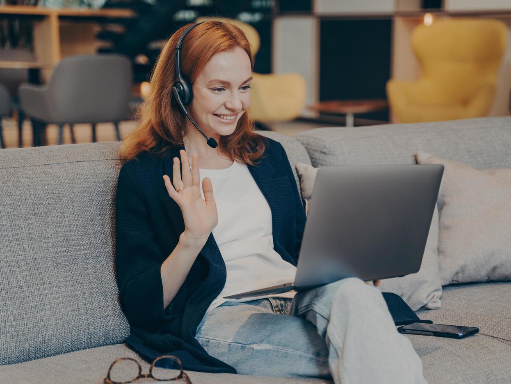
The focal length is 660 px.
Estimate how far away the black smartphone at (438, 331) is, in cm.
158.7
